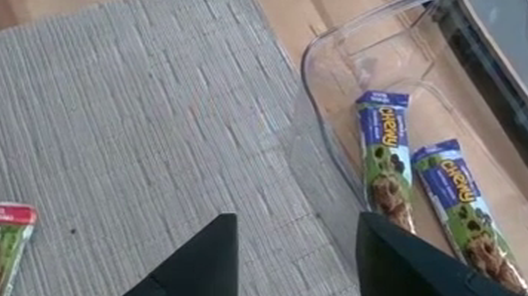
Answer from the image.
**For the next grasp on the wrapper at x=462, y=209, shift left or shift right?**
right

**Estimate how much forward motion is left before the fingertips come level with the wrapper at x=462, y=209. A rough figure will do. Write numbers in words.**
two hundred two millimetres

